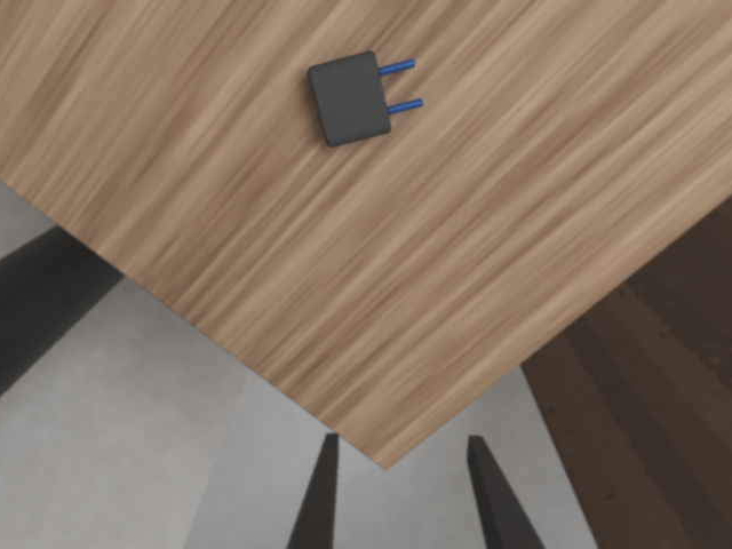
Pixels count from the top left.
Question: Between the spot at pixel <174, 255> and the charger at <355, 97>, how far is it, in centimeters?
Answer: 13.9

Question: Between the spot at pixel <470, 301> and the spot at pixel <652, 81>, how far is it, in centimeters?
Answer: 14.8

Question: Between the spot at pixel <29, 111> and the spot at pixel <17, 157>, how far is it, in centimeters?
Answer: 2.7

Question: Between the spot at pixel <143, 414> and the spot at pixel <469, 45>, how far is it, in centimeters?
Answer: 63.0

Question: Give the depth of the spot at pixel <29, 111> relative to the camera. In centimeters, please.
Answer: 29.1

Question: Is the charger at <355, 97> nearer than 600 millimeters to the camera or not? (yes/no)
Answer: Yes

